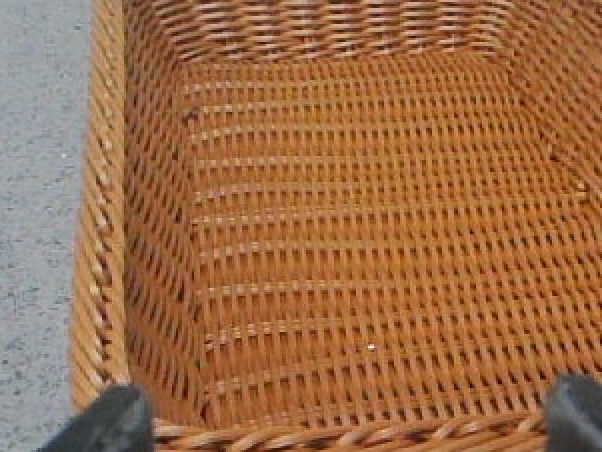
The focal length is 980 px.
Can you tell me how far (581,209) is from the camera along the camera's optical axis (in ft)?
1.38

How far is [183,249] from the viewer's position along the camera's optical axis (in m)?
0.38

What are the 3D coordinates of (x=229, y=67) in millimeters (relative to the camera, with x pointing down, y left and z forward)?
(-80, 36, 499)

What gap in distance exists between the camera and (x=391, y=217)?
0.41m

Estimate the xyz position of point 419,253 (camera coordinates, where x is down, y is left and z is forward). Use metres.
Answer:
(0.011, -0.047, 0.392)

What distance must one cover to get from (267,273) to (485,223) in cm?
9.6

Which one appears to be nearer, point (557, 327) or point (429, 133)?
point (557, 327)

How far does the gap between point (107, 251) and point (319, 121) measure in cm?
18.6

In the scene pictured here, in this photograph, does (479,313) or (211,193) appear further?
(211,193)

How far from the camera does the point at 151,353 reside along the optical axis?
297 mm

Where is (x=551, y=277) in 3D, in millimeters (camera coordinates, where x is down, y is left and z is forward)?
(20, -98, 382)

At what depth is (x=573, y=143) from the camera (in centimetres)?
44.2

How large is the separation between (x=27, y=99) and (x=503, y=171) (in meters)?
0.23

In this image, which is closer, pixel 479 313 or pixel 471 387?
pixel 471 387

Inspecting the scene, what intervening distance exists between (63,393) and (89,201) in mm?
70

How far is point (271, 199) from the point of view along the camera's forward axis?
0.42 m

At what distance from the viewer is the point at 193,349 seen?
0.34 metres

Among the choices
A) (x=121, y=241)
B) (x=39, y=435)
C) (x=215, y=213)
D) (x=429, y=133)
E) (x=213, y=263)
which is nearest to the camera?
(x=121, y=241)

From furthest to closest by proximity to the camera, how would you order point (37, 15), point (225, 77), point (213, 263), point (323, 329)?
point (37, 15) > point (225, 77) > point (213, 263) > point (323, 329)

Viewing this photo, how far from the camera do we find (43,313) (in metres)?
0.37

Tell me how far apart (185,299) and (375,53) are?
0.22 metres

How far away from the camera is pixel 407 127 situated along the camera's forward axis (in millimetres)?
463

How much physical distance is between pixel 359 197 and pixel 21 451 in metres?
0.17
